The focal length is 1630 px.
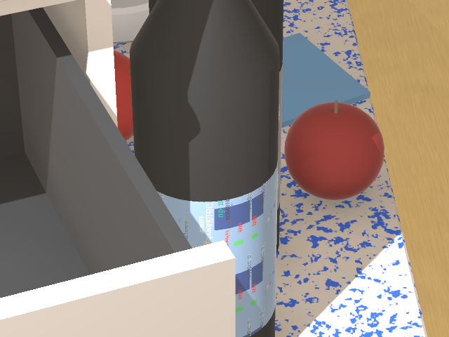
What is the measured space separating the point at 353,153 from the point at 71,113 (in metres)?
0.396

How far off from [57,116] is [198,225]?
152mm

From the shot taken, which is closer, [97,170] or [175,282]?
[175,282]

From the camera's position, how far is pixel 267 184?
3.229 ft

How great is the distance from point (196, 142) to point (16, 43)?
0.118 m

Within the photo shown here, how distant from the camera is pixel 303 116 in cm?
120.3

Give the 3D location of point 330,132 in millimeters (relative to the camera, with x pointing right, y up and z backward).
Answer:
(76, 26, -1182)

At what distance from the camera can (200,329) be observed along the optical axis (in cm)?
66.9

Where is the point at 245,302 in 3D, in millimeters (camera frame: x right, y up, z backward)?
(13, -84, -1022)

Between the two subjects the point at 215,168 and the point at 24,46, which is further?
the point at 215,168

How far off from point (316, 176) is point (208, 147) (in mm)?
256

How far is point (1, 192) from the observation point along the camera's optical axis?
36.66 inches

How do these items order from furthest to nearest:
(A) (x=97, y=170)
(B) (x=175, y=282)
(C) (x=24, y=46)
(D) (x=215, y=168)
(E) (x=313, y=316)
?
(E) (x=313, y=316), (D) (x=215, y=168), (C) (x=24, y=46), (A) (x=97, y=170), (B) (x=175, y=282)

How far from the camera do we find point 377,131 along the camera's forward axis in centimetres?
119.9

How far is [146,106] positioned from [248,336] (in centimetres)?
18.3

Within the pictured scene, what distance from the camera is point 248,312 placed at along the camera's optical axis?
1.029 meters

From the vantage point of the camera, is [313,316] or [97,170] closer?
[97,170]

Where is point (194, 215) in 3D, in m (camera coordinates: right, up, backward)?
(-0.018, -0.028, -0.973)

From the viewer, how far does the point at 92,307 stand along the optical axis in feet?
2.097

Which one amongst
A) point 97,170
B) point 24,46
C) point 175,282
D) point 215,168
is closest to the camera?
point 175,282

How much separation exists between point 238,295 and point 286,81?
36.4cm

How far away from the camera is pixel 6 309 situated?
0.628 m

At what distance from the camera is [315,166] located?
3.882 feet
